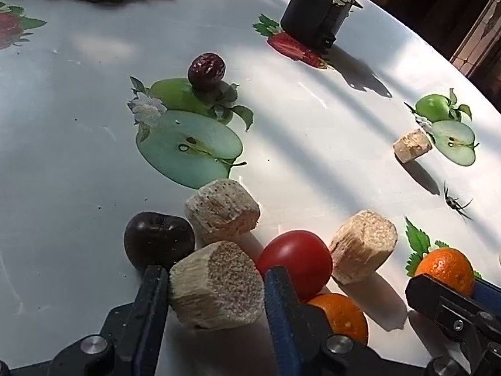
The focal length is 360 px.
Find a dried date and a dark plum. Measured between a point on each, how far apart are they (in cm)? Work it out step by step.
Dried date: pixel (207, 69), depth ≈ 21.9 cm
Dark plum: pixel (156, 237), depth ≈ 13.0 cm
Offset across the image ≈ 9.3 cm
Depth offset = 21.9 − 13.0 = 8.9 cm
Total distance = √(offset across the image² + depth offset²) = √(9.3² + 8.9²) = 12.9 cm
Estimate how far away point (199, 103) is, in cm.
22.0
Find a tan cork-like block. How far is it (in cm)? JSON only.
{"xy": [216, 285], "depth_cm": 11.5}
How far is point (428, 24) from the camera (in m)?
1.21
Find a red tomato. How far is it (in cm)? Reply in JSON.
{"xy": [297, 262], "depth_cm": 13.7}
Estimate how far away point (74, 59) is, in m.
0.21
